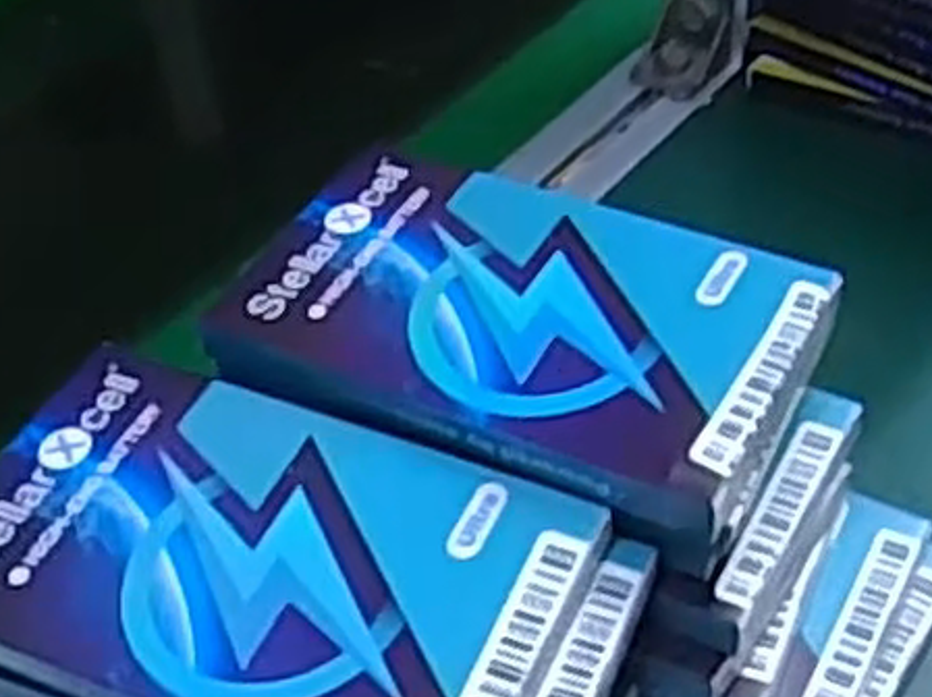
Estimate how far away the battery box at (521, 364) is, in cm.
34.9
